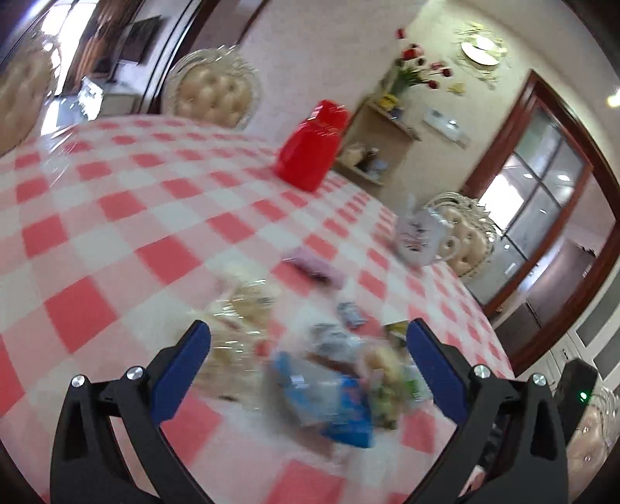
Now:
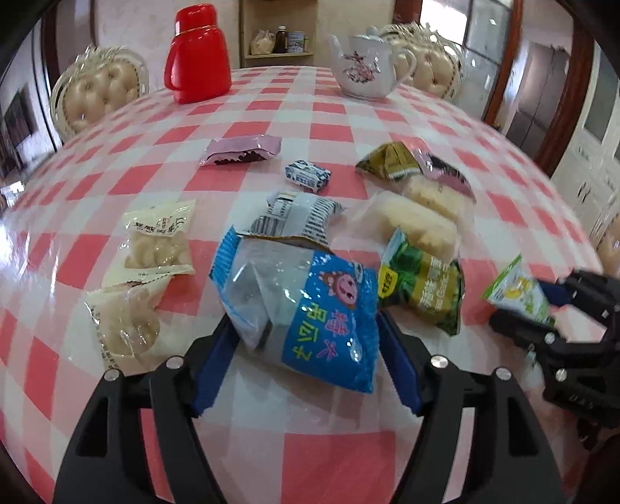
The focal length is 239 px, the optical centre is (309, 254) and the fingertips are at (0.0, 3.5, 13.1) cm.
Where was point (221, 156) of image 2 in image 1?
[302, 265]
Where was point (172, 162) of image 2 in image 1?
[262, 237]
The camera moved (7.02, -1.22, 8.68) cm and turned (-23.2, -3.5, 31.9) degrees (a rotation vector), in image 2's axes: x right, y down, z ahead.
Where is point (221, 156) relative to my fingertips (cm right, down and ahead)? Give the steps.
In image 1: (302, 265)
Lens distortion: too large to triangulate
Depth ≈ 21.0 cm
Right of the camera ≈ -8.6 cm
Down from the camera ≈ -9.6 cm
From the fingertips = (right, down, depth) - fingertips = (-8.6, -9.6, 21.0) - (0.0, 3.5, 13.1) = (-8.6, -13.1, 7.9) cm
Between the fingers? no
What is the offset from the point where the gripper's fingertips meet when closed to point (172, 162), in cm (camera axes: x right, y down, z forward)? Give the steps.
In image 1: (262, 237)
Lens distortion: too large to triangulate
Depth ≈ 22.5 cm
Right of the camera ≈ -15.5 cm
Down from the camera ≈ -10.5 cm
From the fingertips = (right, down, depth) - fingertips = (-15.5, -10.5, 22.5) - (0.0, 3.5, 13.1) = (-15.5, -14.0, 9.4) cm
Between the fingers? no
